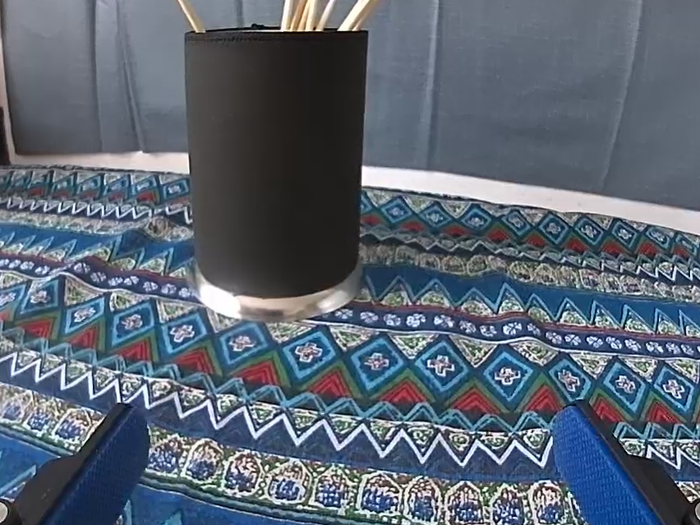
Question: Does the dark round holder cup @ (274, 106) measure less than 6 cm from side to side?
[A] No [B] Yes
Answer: [A] No

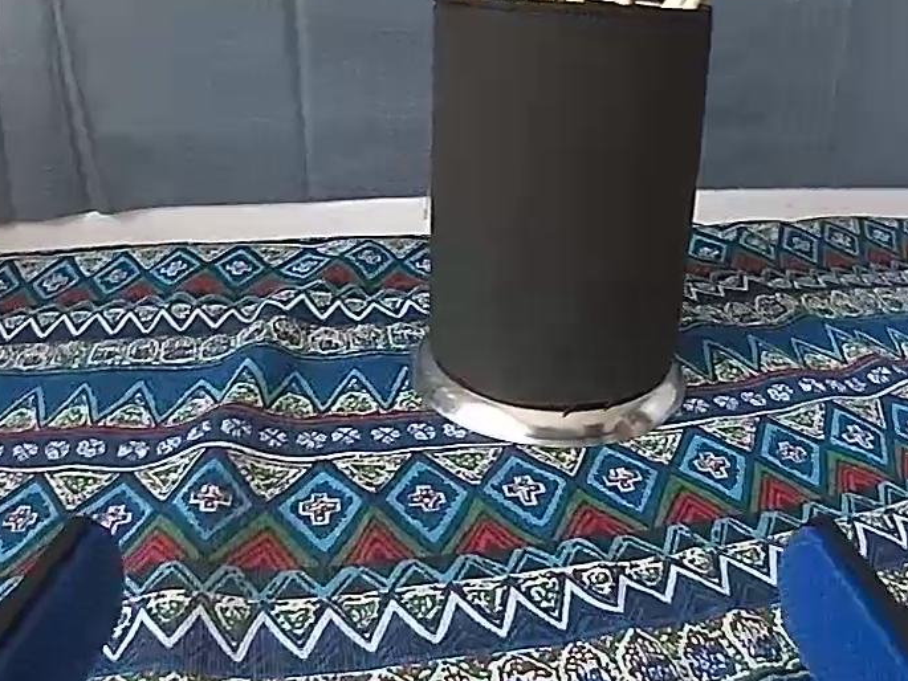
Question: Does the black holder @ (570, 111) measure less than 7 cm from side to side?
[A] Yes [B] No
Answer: [B] No

